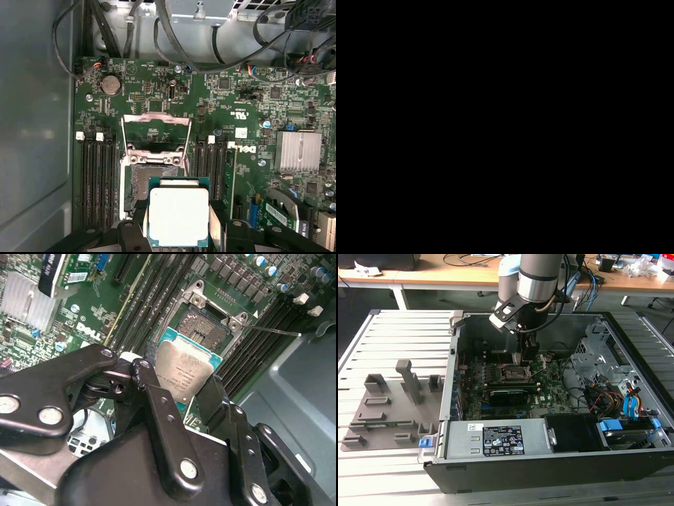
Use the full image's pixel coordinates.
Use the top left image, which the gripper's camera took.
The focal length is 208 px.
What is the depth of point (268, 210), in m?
0.205
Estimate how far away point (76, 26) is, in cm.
22.3
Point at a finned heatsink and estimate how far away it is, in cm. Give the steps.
Location: (297, 149)
Edges: (276, 151), (320, 152)
Size in pixels = √((320 - 276)² + (152 - 151)²) = 44 px
Actual size ≈ 4.8 cm
Distance = focal length × actual size / size in pixels = 208 × 4.8 / 44 = 22.7 cm
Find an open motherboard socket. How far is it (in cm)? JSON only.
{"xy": [141, 180], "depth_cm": 23.1}
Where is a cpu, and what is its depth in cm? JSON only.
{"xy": [178, 214], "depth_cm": 14.3}
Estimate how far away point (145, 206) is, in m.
0.137
